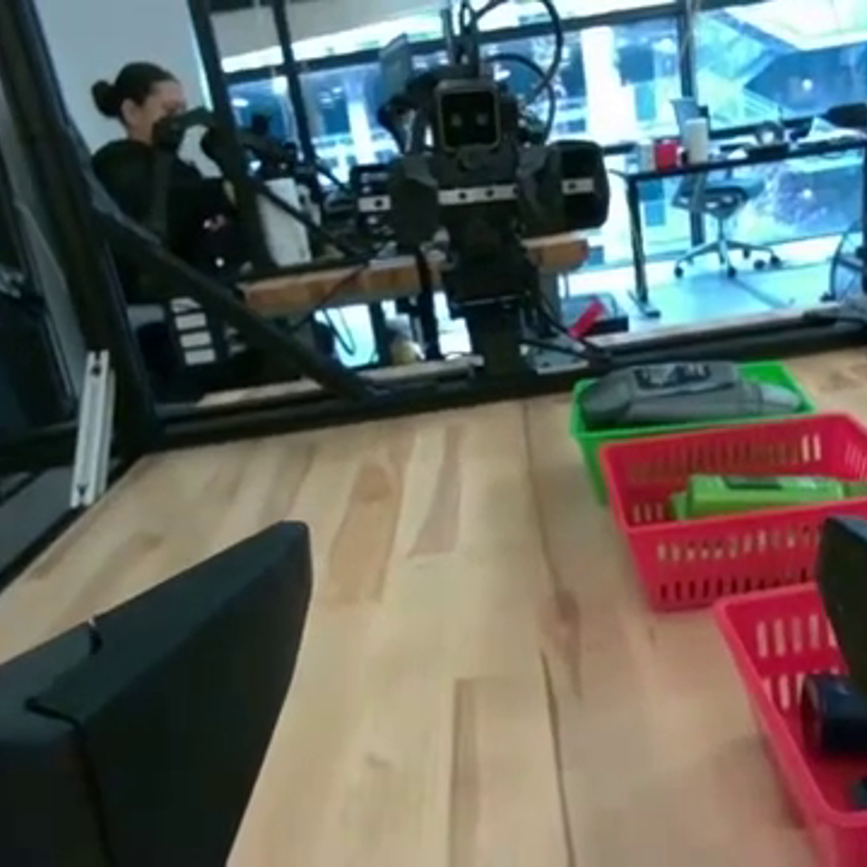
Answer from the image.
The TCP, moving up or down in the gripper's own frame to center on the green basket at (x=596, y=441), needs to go 0.128 meters down.
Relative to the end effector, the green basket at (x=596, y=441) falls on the right.
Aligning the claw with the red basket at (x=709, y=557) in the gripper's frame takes 0.088 meters right and 0.140 meters down.
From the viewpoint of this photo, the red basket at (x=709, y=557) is 0.389 meters away.
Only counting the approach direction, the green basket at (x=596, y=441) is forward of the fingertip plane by 0.374 meters.
